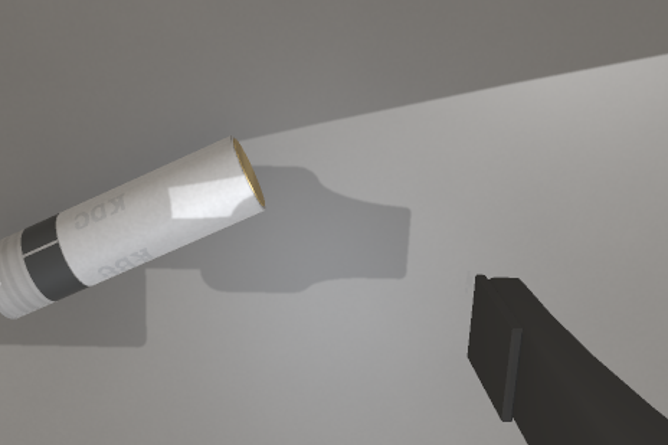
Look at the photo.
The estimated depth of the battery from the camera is 13.4 cm.
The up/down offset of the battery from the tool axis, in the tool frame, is 0.9 cm up.
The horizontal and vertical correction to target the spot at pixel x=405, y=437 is 3.6 cm to the right and 4.2 cm down.
